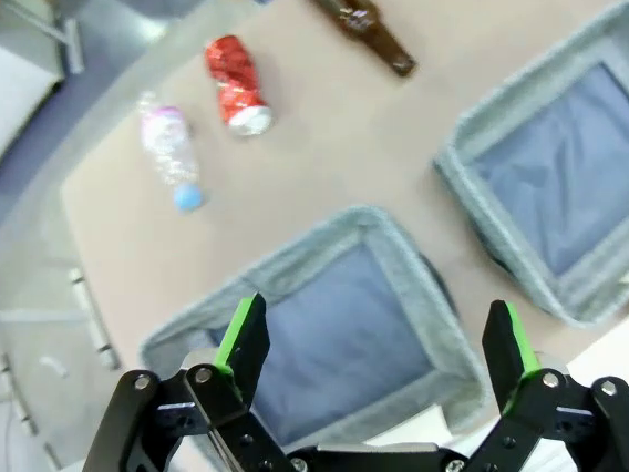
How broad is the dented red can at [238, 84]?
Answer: Looks like 50 millimetres.
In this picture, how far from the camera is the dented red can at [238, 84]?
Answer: The depth is 442 millimetres.
